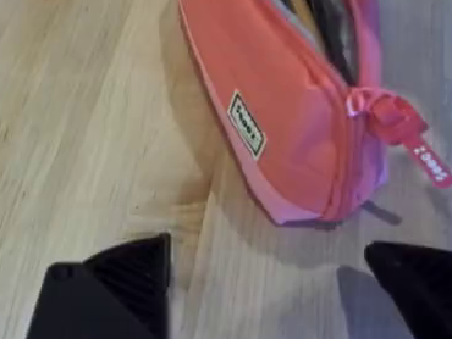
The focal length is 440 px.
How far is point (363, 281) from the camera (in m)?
0.25
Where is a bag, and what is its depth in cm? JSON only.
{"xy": [313, 124], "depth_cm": 19.8}
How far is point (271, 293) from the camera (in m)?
0.25
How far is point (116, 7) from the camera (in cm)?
34.1
